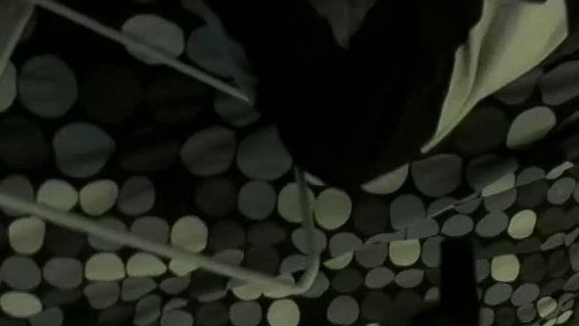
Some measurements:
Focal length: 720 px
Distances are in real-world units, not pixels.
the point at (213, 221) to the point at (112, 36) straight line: 0.160 metres
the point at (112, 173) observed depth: 0.590 metres
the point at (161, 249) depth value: 0.597 metres
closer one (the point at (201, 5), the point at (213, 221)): The point at (201, 5)
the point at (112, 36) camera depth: 0.542 metres
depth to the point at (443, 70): 0.385 metres
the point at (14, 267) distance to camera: 0.631 metres
